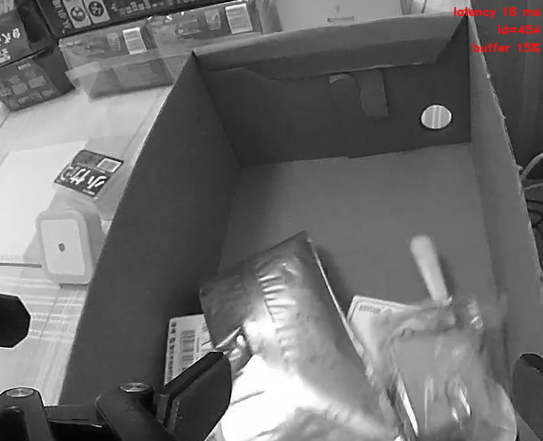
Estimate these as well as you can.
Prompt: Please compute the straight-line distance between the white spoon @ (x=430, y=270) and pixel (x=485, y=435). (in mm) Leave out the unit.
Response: 120

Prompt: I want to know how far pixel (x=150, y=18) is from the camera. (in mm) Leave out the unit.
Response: 527

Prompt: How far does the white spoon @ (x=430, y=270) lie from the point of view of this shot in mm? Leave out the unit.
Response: 328

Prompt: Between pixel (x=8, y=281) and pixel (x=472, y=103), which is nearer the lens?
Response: pixel (x=472, y=103)

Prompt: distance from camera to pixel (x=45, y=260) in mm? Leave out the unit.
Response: 434

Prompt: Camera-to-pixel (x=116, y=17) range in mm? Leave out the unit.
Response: 534

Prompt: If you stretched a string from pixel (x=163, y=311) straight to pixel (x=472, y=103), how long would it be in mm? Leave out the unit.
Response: 262

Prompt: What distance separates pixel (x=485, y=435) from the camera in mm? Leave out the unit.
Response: 239

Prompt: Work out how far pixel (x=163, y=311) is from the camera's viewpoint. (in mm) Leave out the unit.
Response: 314

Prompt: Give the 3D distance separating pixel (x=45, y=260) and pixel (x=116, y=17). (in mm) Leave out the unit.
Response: 277

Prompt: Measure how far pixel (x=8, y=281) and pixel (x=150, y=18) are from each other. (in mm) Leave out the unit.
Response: 306

